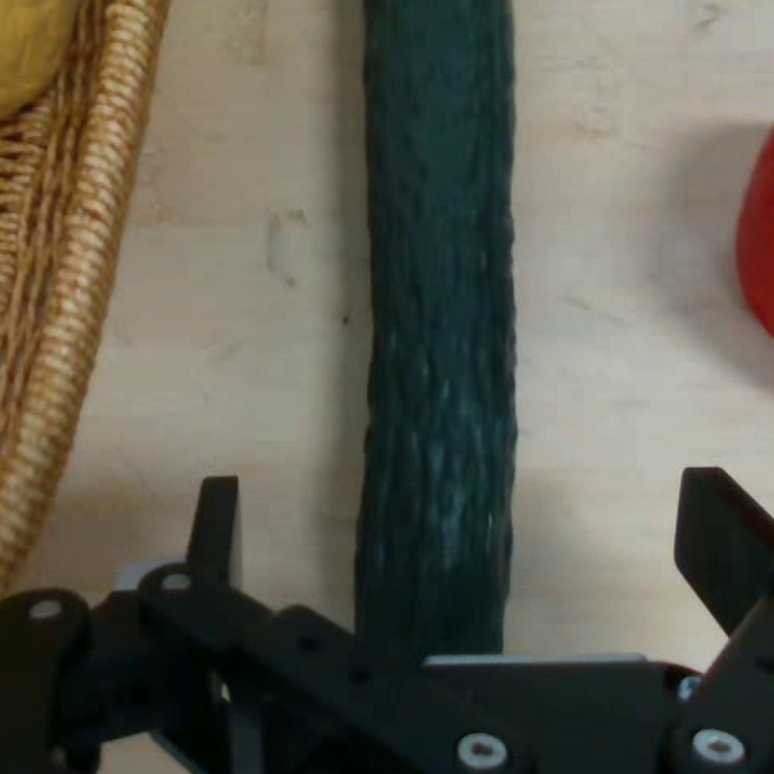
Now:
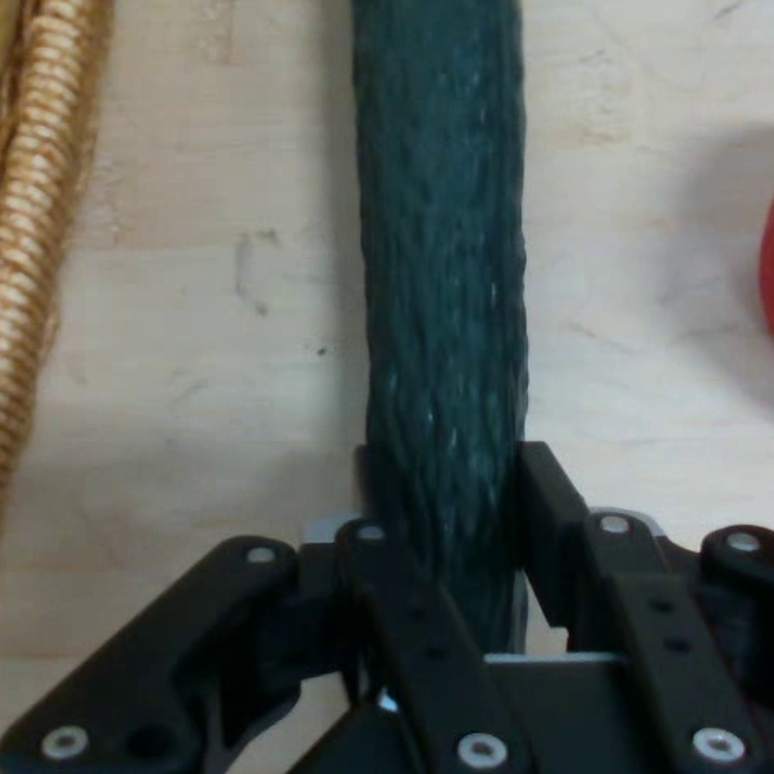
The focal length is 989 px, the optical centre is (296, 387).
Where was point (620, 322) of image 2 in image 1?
[611, 295]
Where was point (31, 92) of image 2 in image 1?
[108, 68]
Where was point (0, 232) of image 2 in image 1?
[81, 186]
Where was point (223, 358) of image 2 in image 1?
[255, 323]
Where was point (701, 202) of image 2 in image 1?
[683, 191]
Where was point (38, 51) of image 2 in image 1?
[113, 34]
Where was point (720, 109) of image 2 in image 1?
[701, 109]
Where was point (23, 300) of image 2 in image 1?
[100, 244]
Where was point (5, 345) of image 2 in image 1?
[85, 281]
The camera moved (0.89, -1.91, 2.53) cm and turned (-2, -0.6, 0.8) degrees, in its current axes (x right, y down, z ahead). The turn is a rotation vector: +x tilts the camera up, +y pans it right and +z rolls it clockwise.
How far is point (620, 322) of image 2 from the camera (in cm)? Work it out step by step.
Same point in image 1: (611, 295)
Lens distortion: small
With the camera's turn undone = (611, 295) rotated by (2, 0.6, -0.8) degrees = (622, 255)
Parallax in y = 255 - 322 = -67 px
Pixels from centre = 255 - 387 = -132 px
Depth = (focal length × move down - pixels from centre × move ahead) / parallax = (989 × (-1.91) - (-132) × 2.53) / (-67) = (-1888.99 - (-333.96)) / (-67) = -1555.03 / (-67) = 23.2 cm
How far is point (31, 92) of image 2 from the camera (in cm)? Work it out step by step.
Same point in image 1: (108, 68)
Lens distortion: small
With the camera's turn undone = (108, 68) rotated by (2, 0.6, -0.8) degrees = (112, 33)
Parallax in x = 112 - 31 = 81 px
Pixels from centre = 112 - 296 = -184 px
Depth = (focal length × move right - pixels from centre × move ahead) / parallax = (989 × 0.89 - (-184) × 2.53) / 81 = (880.21 - (-465.52)) / 81 = 1345.73 / 81 = 16.6 cm
